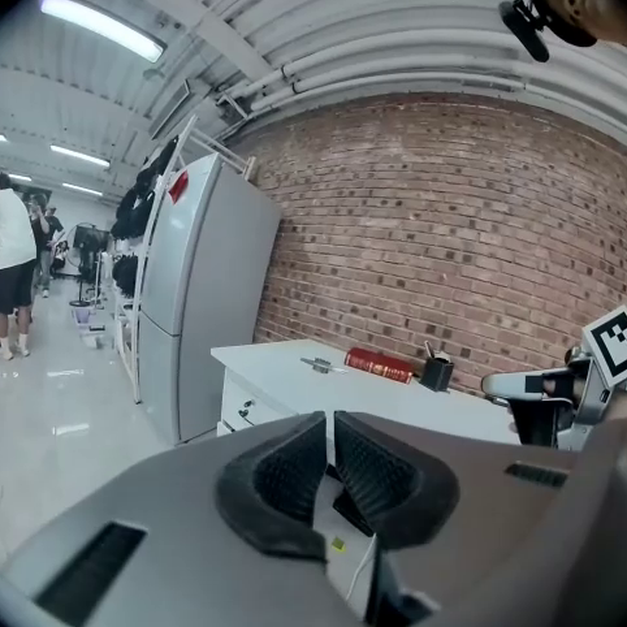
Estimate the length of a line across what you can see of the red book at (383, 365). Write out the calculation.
Physical size ≈ 26.4 cm
Edge pixels: (346, 354), (411, 374)
Size in pixels = sqrt((411 - 346)^2 + (374 - 354)^2) = 68 px
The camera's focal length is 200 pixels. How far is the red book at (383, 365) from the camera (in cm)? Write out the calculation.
Distance = focal length * physical size / size in pixels = 200 * 26.4 / 68 = 77.6 cm
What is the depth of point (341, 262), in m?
1.027
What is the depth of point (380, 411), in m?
0.474
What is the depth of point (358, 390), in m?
0.573
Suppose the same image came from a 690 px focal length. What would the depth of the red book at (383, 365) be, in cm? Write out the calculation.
Distance = focal length * physical size / size in pixels = 690 * 26.4 / 68 = 267.9 cm
